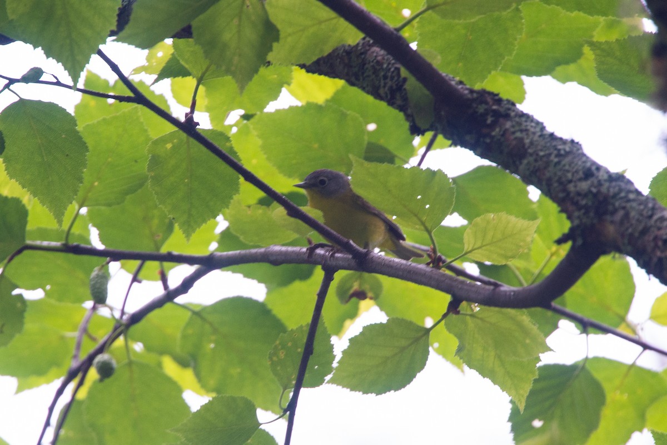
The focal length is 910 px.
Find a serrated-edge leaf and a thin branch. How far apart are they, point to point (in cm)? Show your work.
Serrated-edge leaf: pixel (383, 357), depth ~ 70.0 cm
Thin branch: pixel (371, 265), depth ~ 66.4 cm
Difference in the image plane ~ 7.3 cm
Depth difference = 70.0 - 66.4 = 3.6 cm
Straight-line distance = sqrt(difference in the image plane**2 + depth difference**2) = sqrt(7.3**2 + 3.6**2) = 8.1 cm
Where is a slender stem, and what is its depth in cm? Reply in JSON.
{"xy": [237, 166], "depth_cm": 62.3}
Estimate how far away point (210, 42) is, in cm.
60.5
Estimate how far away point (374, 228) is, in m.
1.04
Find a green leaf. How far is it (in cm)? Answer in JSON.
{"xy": [310, 138], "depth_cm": 83.6}
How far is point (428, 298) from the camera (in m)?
0.91
